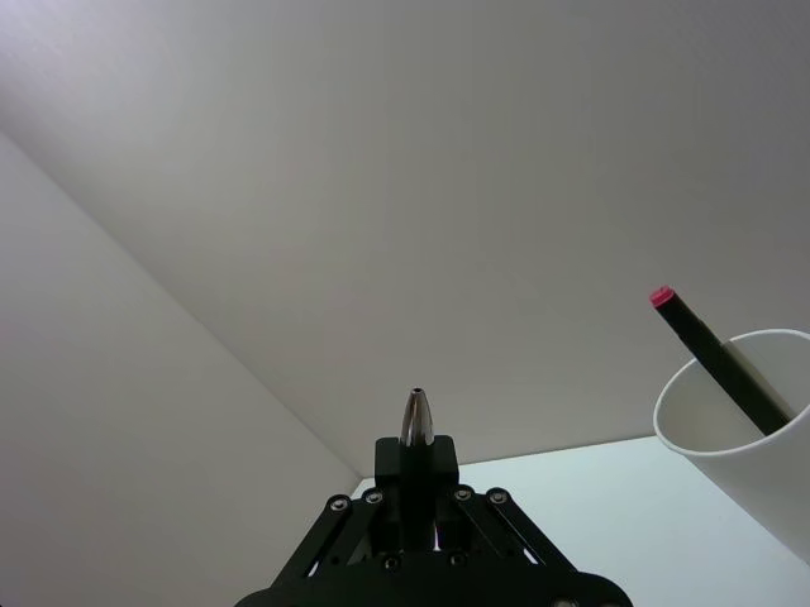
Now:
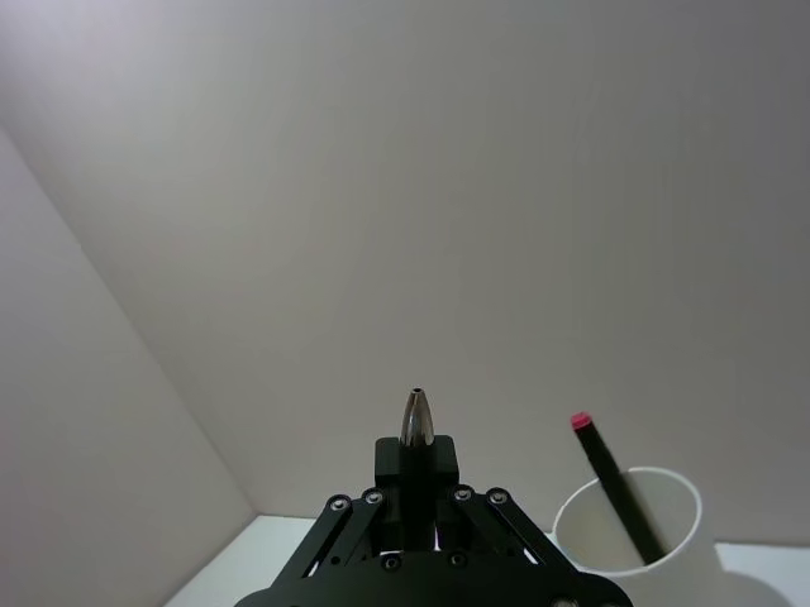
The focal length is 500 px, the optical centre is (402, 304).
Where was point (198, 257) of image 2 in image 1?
[239, 239]
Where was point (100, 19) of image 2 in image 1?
[85, 24]
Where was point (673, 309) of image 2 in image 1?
[749, 143]
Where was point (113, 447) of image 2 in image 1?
[212, 439]
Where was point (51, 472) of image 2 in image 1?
[164, 470]
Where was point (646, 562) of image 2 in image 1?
[770, 435]
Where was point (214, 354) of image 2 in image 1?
[281, 332]
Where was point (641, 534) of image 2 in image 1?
[756, 406]
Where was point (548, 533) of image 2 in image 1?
[654, 434]
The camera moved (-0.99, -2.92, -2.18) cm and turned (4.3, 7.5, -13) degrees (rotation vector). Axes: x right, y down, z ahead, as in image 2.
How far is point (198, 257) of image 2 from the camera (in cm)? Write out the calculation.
Same point in image 1: (239, 239)
Lens distortion: small
With the camera's turn undone = (239, 239) rotated by (-4.3, -7.5, 13) degrees = (181, 230)
Parallax in y = 230 - 257 = -27 px
Pixels from centre = 230 - 304 = -74 px
Depth = (focal length * move down - pixels from centre * move ahead) / parallax = (500 * (-2.92) - (-74) * (-2.18)) / (-27) = (-1460 - 161.32) / (-27) = -1621.32 / (-27) = 60.0 cm
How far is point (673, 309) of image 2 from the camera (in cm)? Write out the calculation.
Same point in image 1: (749, 143)
Lens distortion: small
With the camera's turn undone = (749, 143) rotated by (-4.3, -7.5, 13) degrees = (676, 261)
Parallax in y = 261 - 309 = -48 px
Pixels from centre = 261 - 304 = -43 px
Depth = (focal length * move down - pixels from centre * move ahead) / parallax = (500 * (-2.92) - (-43) * (-2.18)) / (-48) = (-1460 - 93.74) / (-48) = -1553.74 / (-48) = 32.4 cm
